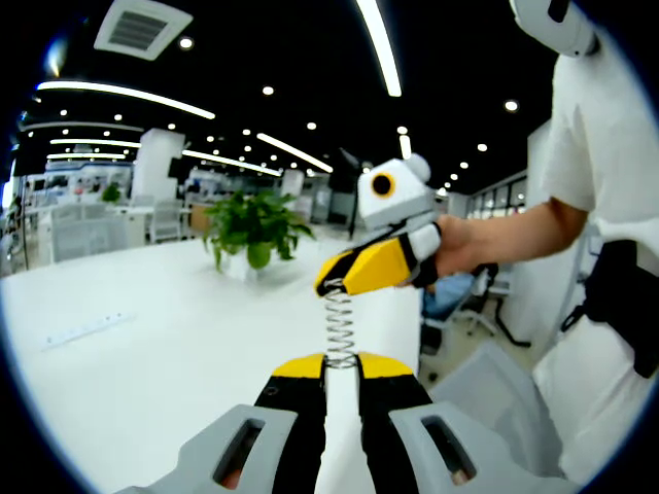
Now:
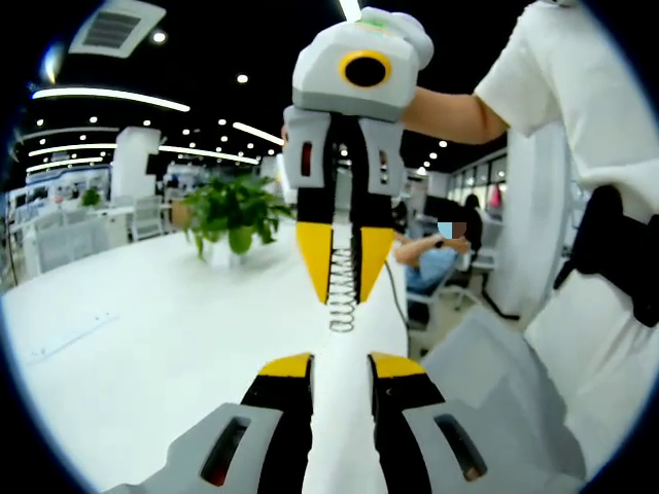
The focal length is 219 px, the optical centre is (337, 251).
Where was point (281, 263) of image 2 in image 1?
[298, 280]
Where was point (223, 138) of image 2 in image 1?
[247, 148]
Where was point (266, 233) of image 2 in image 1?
[285, 249]
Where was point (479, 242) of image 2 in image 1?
[496, 267]
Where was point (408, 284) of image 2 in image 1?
[423, 309]
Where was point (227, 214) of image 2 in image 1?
[247, 229]
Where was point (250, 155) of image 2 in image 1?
[273, 167]
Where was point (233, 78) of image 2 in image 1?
[259, 89]
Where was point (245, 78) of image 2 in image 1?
[271, 90]
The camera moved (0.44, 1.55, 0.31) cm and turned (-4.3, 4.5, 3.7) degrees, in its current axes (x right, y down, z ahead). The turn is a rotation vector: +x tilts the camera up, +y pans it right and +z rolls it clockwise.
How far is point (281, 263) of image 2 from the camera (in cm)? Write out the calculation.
In image 1: (298, 280)
Lens distortion: small
With the camera's turn undone = (298, 280) rotated by (4.3, -4.5, -3.7) degrees = (282, 267)
Shift in y = 267 - 263 = 4 px, too small to triangulate
Estimated depth ≈ 74.7 cm
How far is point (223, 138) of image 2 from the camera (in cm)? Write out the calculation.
In image 1: (247, 148)
Lens distortion: too large to triangulate
Estimated depth ≈ 494.6 cm
